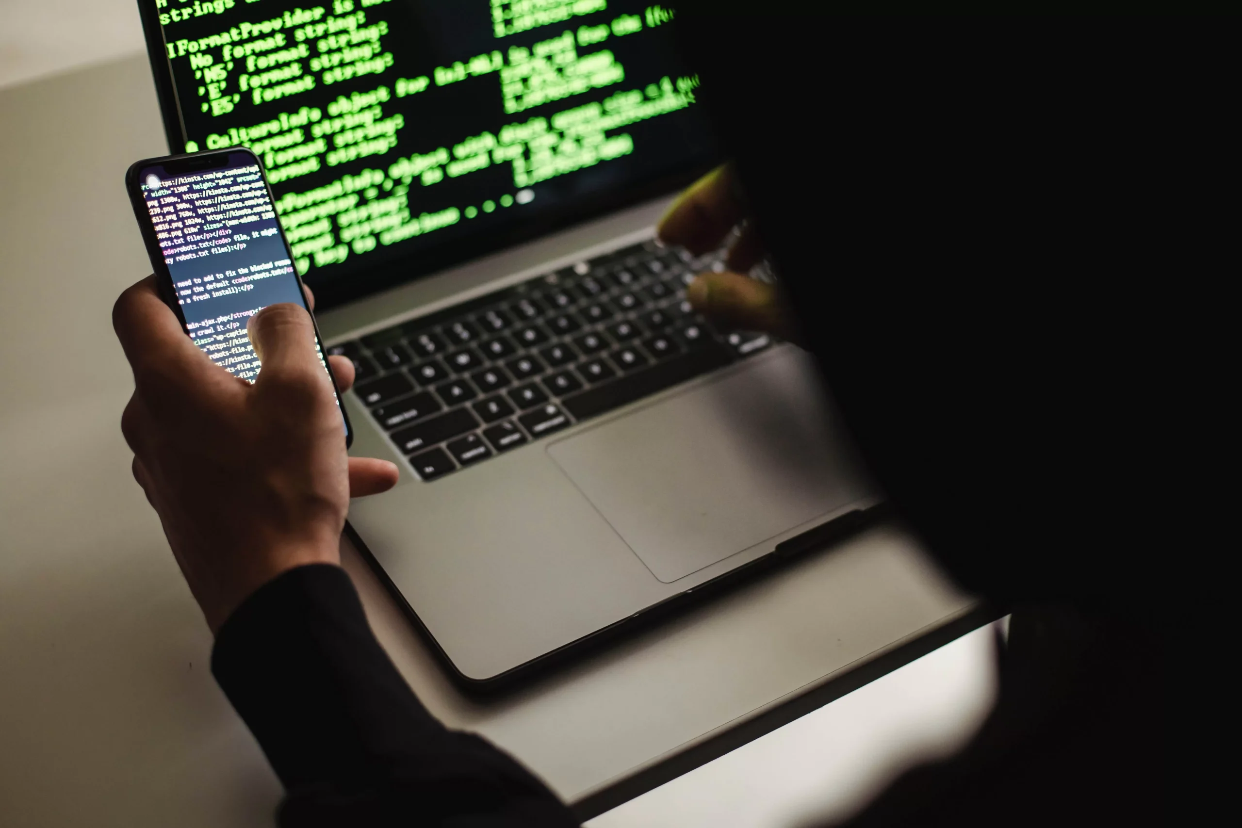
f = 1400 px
**Where along the depth axis is the laptop keyboard, counting from the camera, in meters? Number only.**
0.695

**Where along the depth axis is the smartphone, counting from the camera, in meters? Number only.**
0.592

**Where along the depth axis is the shift key at <435, 430>, counting from the camera, in meters? Number only.**
0.653

**Where along the depth axis is the surface at <205, 481>, counting from the camera, in meters? Number only.**
0.512

**Where along the depth axis is the surface at <93, 172>, counting from the camera, in meters? Number only.**
0.747

**Where along the depth axis is the silver laptop body at <595, 485>, counting from the camera, in meters? Number only.**
0.630

**Given 0.28 m, is the spacebar key at <645, 382> nearer the camera than that?**
no

